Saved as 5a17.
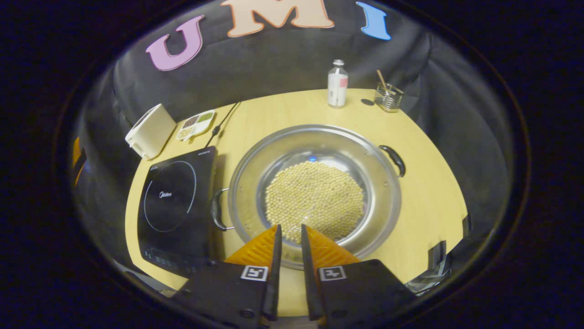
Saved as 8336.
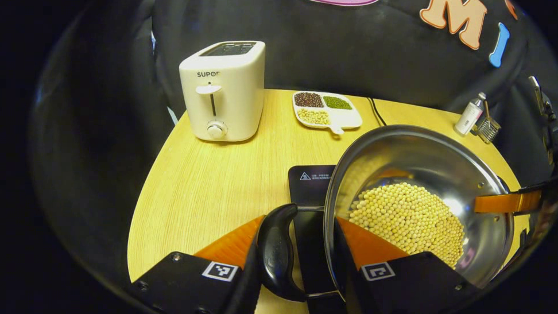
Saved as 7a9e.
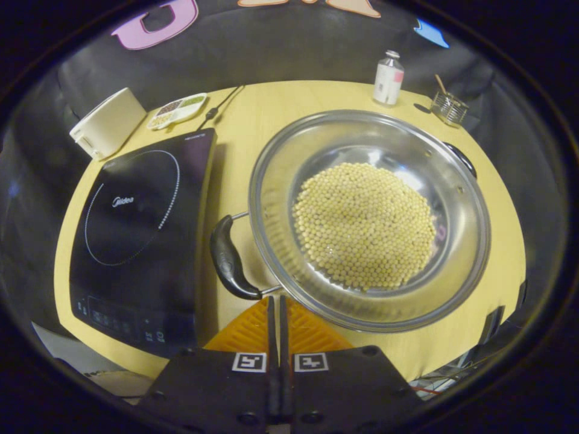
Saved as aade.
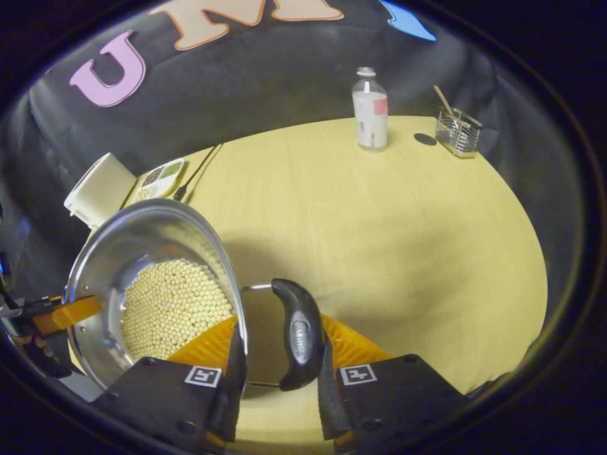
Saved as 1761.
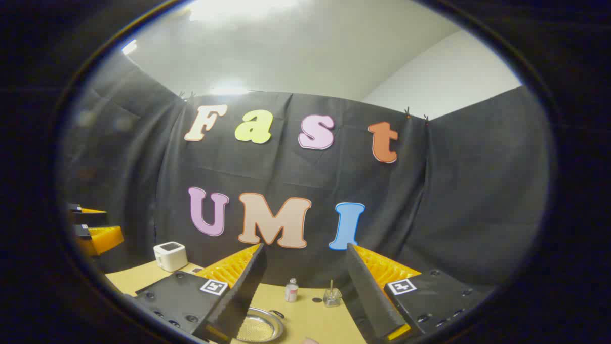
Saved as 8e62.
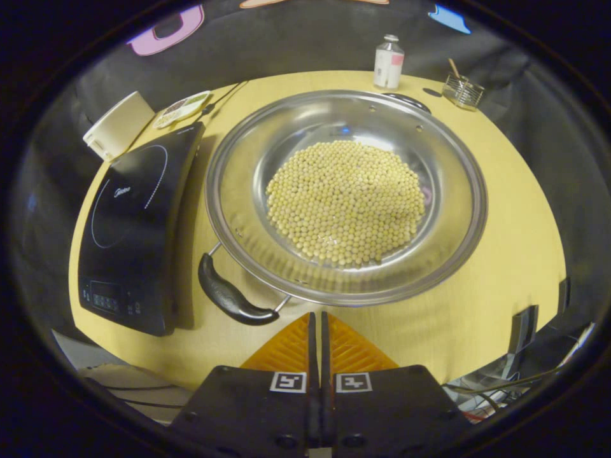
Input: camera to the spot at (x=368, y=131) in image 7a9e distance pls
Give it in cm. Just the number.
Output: 23.3
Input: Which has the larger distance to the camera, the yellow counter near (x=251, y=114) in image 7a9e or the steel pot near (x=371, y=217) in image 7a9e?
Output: yellow counter
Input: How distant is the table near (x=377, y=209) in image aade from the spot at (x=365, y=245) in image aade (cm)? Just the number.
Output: 7.0
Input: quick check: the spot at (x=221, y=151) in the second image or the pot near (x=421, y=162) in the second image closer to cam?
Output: pot near (x=421, y=162) in the second image
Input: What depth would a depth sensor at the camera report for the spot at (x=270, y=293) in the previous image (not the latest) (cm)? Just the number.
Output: 64.5
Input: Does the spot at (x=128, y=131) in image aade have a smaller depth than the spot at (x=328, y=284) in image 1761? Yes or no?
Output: yes
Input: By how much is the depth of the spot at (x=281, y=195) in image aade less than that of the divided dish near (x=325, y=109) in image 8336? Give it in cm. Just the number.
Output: 6.2
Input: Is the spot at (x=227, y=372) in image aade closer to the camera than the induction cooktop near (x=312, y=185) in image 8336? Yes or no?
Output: yes
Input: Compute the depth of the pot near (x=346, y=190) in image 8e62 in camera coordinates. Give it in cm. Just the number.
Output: 22.9
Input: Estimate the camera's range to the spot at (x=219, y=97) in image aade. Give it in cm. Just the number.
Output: 36.4
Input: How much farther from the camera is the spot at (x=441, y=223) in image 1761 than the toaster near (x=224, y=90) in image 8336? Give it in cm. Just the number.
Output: 34.7
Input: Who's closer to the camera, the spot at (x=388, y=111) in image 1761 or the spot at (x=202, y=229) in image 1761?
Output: spot at (x=202, y=229) in image 1761
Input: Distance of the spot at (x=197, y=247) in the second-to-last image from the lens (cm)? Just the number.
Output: 71.7
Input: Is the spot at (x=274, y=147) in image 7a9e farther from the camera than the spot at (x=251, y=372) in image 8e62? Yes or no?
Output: yes
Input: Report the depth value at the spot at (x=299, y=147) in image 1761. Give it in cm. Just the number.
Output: 85.4
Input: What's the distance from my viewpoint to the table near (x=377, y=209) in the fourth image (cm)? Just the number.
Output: 28.6
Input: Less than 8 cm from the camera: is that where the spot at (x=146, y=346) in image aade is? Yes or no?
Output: no
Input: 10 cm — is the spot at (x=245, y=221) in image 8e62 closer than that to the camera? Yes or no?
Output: no
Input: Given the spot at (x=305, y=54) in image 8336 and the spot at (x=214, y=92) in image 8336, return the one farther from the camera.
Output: spot at (x=305, y=54) in image 8336
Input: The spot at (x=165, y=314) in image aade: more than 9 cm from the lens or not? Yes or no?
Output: yes
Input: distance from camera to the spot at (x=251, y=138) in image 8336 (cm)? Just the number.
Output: 33.7
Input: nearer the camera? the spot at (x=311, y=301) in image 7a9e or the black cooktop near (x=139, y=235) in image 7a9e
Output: spot at (x=311, y=301) in image 7a9e
